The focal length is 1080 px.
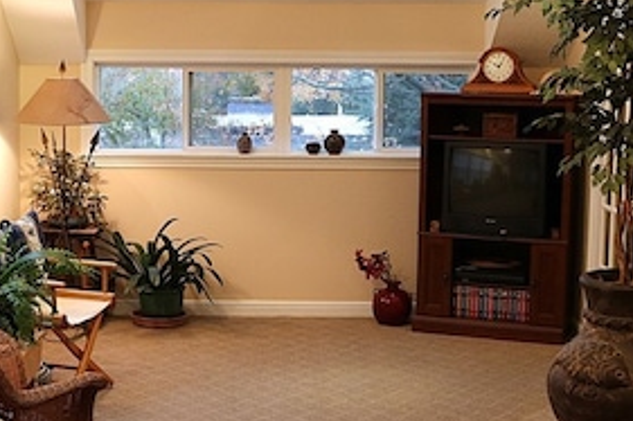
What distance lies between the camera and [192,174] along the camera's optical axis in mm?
7017

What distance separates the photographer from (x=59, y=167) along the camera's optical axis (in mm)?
6588

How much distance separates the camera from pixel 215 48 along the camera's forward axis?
6.95 m

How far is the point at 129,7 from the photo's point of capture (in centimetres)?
685

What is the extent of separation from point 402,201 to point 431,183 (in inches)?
11.2

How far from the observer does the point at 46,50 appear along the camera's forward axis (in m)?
6.69

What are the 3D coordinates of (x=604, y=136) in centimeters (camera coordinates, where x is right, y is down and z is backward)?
(113, -29, -433)

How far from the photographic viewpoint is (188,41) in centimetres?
693

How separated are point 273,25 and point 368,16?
61cm

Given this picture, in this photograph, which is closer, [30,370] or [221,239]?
[30,370]

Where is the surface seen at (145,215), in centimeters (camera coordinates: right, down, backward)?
(-112, 3, -700)

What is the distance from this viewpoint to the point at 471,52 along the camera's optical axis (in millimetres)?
7014

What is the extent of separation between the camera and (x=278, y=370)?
577 centimetres

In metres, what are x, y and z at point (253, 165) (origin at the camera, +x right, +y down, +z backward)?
(-0.41, -0.29, -7.03)

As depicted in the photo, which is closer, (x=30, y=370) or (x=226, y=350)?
(x=30, y=370)

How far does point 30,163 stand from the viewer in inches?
267

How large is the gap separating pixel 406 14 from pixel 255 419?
312 cm

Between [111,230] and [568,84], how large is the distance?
11.6 feet

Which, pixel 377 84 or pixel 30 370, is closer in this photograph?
pixel 30 370

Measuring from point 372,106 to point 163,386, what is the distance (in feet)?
8.59

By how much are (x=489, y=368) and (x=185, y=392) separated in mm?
1695
